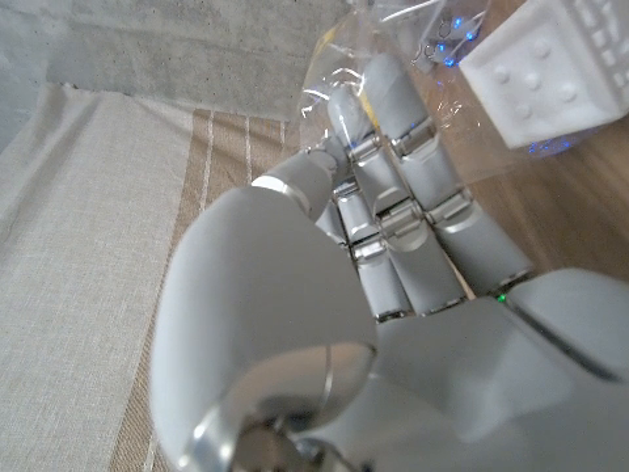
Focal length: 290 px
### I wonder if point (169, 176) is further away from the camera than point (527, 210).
yes

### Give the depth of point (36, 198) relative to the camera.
59.3 centimetres

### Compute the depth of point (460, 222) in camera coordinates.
10.2 centimetres

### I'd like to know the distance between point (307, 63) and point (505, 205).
73.5 centimetres

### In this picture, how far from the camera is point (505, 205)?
21.9 centimetres

